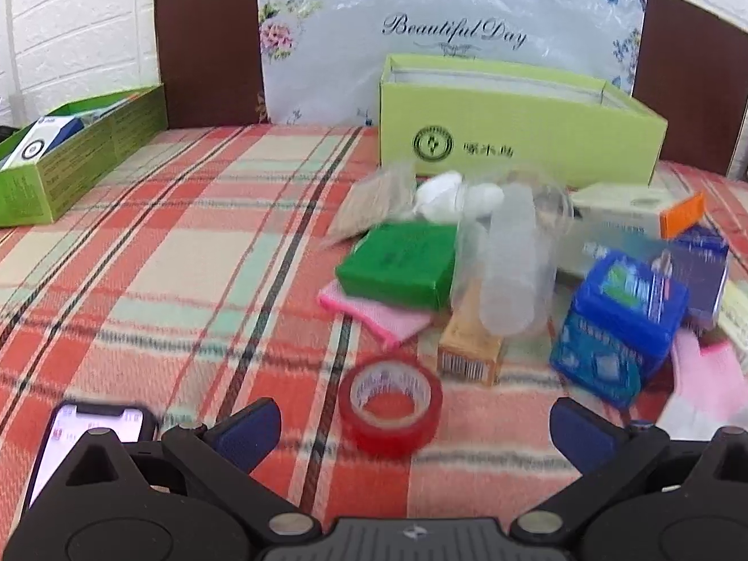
distance from camera to the phone: 16.0 cm.
distance from camera to the red tape roll: 16.7 cm.
distance from camera to the headboard: 41.9 cm.
